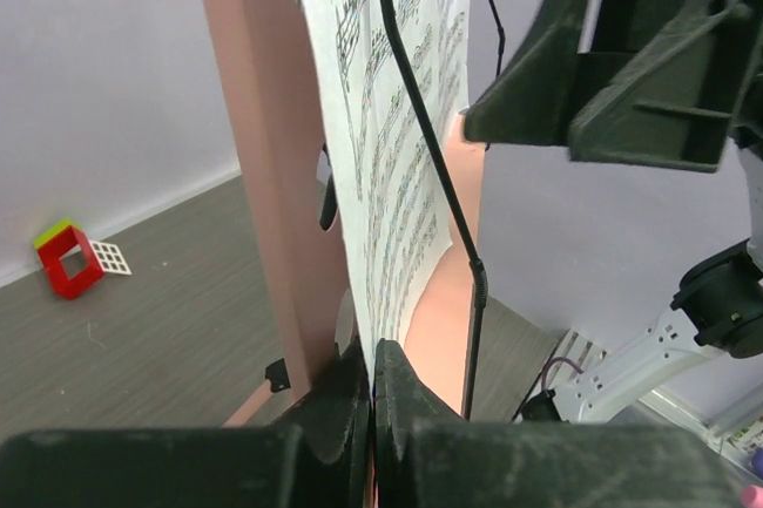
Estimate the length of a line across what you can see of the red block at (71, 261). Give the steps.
Actual size ≈ 7.3 cm
Opposite edges: (48, 277), (91, 248)
Apparent size = √((91 - 48)² + (277 - 248)²) = 52 px
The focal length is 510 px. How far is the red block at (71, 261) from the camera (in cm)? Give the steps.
Depth = focal length × actual size / apparent size = 510 × 7.3 / 52 = 71.6 cm
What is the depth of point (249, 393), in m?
0.72
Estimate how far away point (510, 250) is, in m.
0.95
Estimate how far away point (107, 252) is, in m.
0.81
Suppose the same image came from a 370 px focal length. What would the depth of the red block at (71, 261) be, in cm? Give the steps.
Depth = focal length × actual size / apparent size = 370 × 7.3 / 52 = 51.9 cm
